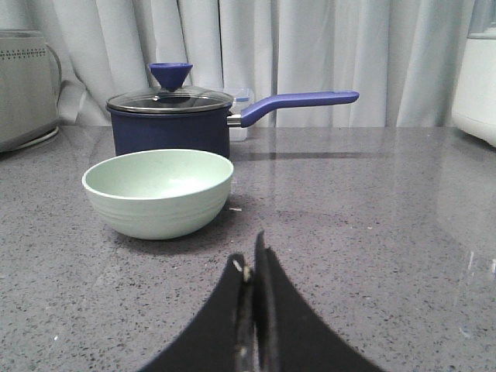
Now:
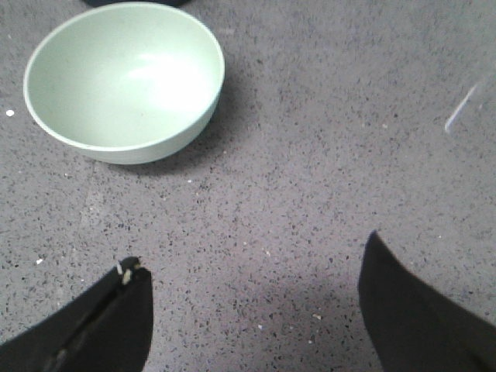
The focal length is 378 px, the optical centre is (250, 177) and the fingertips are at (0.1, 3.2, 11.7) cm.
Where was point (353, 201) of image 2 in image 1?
[350, 269]
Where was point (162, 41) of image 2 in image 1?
[189, 177]
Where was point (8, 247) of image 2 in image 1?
[22, 298]
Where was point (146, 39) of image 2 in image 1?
[177, 176]
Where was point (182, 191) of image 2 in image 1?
[192, 263]
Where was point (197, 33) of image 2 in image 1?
[215, 164]
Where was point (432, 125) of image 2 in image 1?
[410, 227]
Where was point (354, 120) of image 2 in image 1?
[343, 225]
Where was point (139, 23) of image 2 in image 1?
[171, 164]
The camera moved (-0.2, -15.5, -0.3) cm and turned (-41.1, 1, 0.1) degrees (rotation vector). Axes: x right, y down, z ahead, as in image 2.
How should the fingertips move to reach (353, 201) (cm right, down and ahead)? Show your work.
Same point in image 1: (350, 269)
Lens distortion: small
With the camera's turn undone = (350, 269) rotated by (41.1, -1, -0.1) degrees = (352, -19)
Parallax in y = -19 - 201 = -220 px
Pixels from centre = -19 - 177 = -196 px
Depth = (focal length * move down - pixels from centre * move ahead) / parallax = (378 * (-15.5) - (-196) * (-0.3)) / (-220) = (-5859 - 58.8) / (-220) = -5917.8 / (-220) = 26.9 cm
Right of the camera: about 7.2 cm
Down from the camera: about 1.6 cm
Offset = (right, down, depth) - fingertips = (7.2, 1.6, 26.9) - (0.1, 3.2, 11.7) = (7.1, -1.6, 15.2) cm
Between the fingers? no
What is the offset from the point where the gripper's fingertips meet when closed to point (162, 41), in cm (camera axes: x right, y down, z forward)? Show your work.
Same point in image 1: (189, 177)
Lens distortion: small
With the camera's turn undone = (189, 177) rotated by (41.1, -1, -0.1) degrees = (160, -153)
Parallax in y = -153 - 41 = -194 px
Pixels from centre = -153 - 177 = -330 px
Depth = (focal length * move down - pixels from centre * move ahead) / parallax = (378 * (-15.5) - (-330) * (-0.3)) / (-194) = (-5859 - 99) / (-194) = -5958 / (-194) = 30.7 cm
Right of the camera = (x - centre x) * depth / focal length = (162 - 250) * 30.7 / 378 = -7.1 cm
Down from the camera = (y - centre y) * depth / focal length = (41 - 177) * 30.7 / 378 = -11.0 cm
Offset = (right, down, depth) - fingertips = (-7.1, -11.0, 30.7) - (0.1, 3.2, 11.7) = (-7.2, -14.2, 19.0) cm
Between the fingers? no
